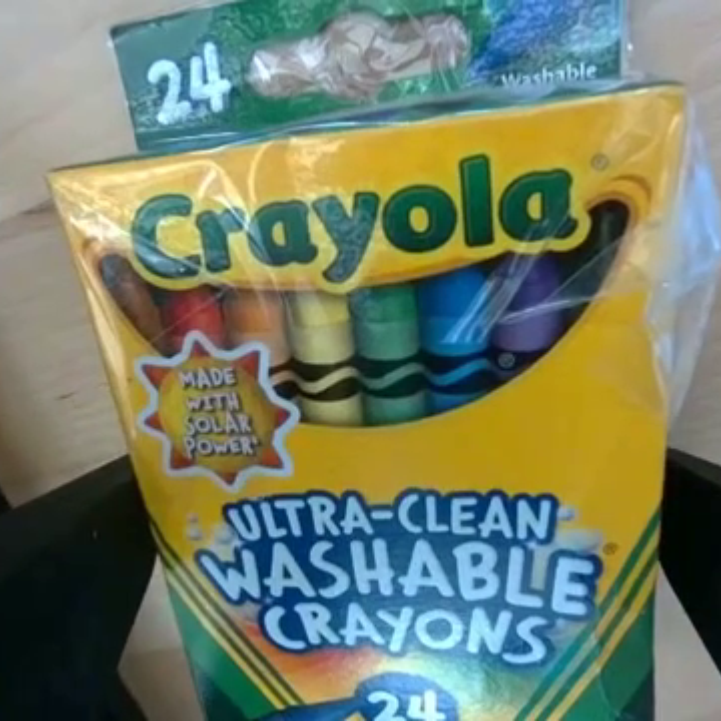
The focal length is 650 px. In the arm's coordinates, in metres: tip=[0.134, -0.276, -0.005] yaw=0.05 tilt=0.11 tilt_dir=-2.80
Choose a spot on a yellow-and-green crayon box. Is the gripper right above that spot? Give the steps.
Yellow-and-green crayon box: pixel (375, 401)
Where the gripper would land: (392, 479)
Offset right in the image ≈ -0.003 m
Offset up in the image ≈ 0.025 m
Image right, in the arm's axes = (cos(yaw), sin(yaw)) = (cos(0.05), sin(0.05)) = (0.999, 0.050)
Image up, in the arm's axes = (-sin(yaw), cos(yaw)) = (-0.050, 0.999)
Move = offset right × image right + offset up × image up = -0.003 × (0.999, 0.050) + 0.025 × (-0.050, 0.999) = (-0.004, 0.025) m
Target = tip + move = (0.134, -0.276) + (-0.004, 0.025) = (0.130, -0.251) m
Distance to move = √((-0.004)² + 0.025²) = 0.025 m
Lined up (within 0.02 m)? 0.025 ≥ 0.02, so no
